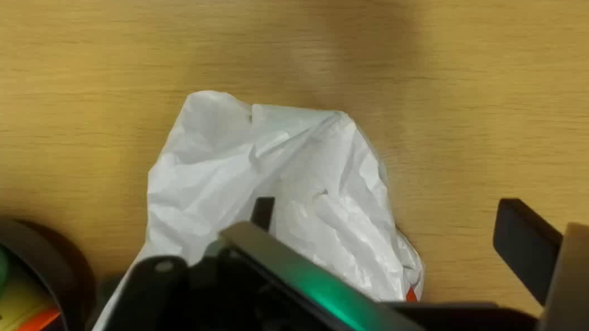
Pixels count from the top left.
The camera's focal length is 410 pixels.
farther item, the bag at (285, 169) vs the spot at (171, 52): The spot at (171, 52).
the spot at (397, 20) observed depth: 0.29 metres.
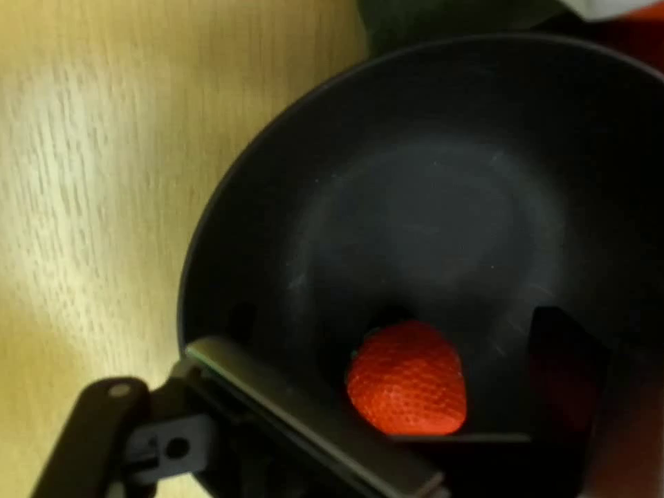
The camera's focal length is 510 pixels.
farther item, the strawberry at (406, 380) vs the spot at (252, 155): The strawberry at (406, 380).
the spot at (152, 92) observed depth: 0.18 metres.
